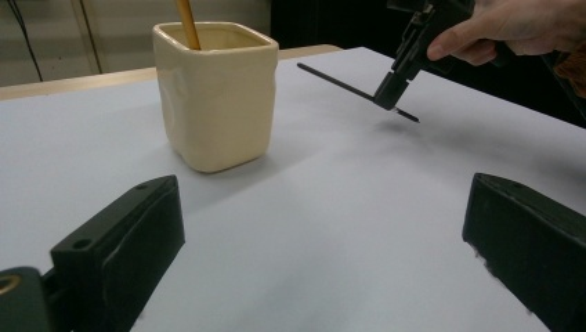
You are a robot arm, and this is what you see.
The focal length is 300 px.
Query: With pixel columns counted from the left edge, is the wooden-handled stick at pixel (194, 40)'s column minus the centre column positive or negative?
Result: Negative.
Query: With the camera turning rightward, would whatever is at the centre of the current view leave the shot later or earlier than the wooden-handled stick at pixel (194, 40)?
Result: Later.
